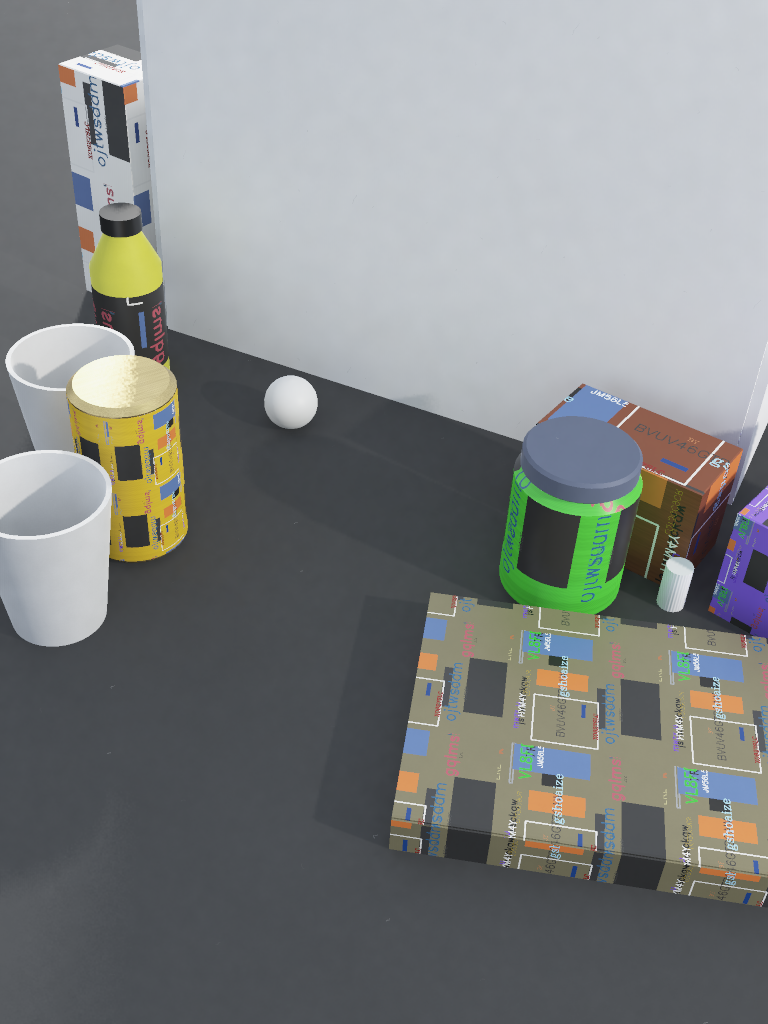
Q: Is the can at (133, 450) in excess of 160 centimeters from the lens? True or false?
A: false
Q: Estimate depth: the bottle at (129, 282). Answer in centimetres. No need to be exact.
A: 87 centimeters
Q: I'm trying to figure out how much farther back the jar at (571, 514) is than the point at (428, 911). Any idea? Answer in centimetres. No need to be exact.
A: 10 centimeters
Q: Which object lies further away from the lens, the ball at (290, 402) or the point at (735, 586)?
A: the ball at (290, 402)
Q: Please report the distance between the lens and the point at (125, 154). Answer in centimetres. No need to be exact.
A: 92 centimeters
